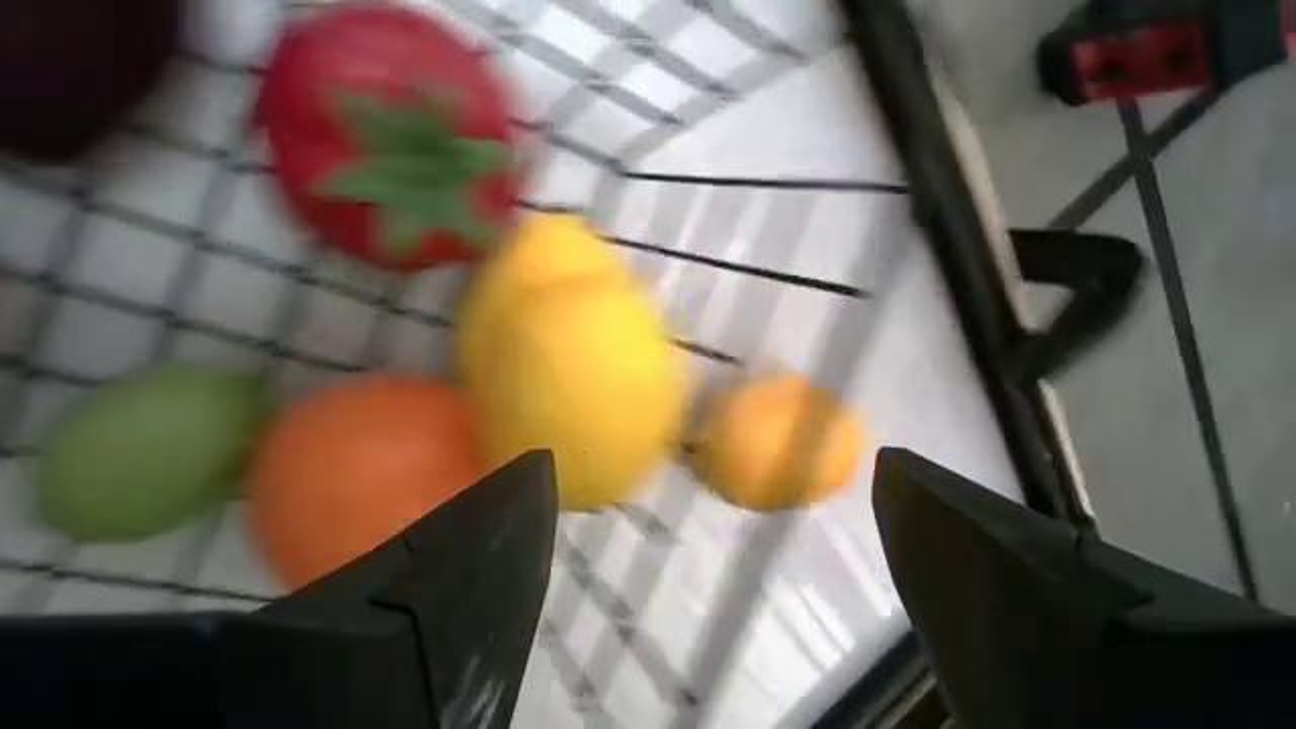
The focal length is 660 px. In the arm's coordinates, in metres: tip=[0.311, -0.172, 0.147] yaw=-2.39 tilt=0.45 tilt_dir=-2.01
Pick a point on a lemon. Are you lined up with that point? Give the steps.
Lemon: at (574, 369)
Going straight down, the gripper lands at: (585, 389)
Error right in the picture ≈ -0.002 m
Error up in the picture ≈ 0.005 m
Picture right, in the arm's axes = (cos(yaw), sin(yaw)) = (cos(-2.39), sin(-2.39)) = (-0.731, -0.683)
Picture up, in the arm's axes = (-sin(yaw), cos(yaw)) = (0.683, -0.731)
Move = error right × picture right + error up × picture up = -0.002 × (-0.731, -0.683) + 0.005 × (0.683, -0.731) = (0.005, -0.002) m
Goal = tip + move = (0.311, -0.172) + (0.005, -0.002) = (0.316, -0.174) m
Distance to move = √(0.005² + (-0.002)²) = 0.005 m
Lined up (within 0.02 m)? 0.005 < 0.02, so yes
